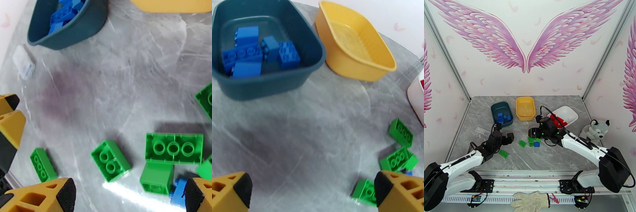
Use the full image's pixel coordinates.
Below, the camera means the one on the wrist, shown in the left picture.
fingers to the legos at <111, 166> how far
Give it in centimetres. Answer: 13.5
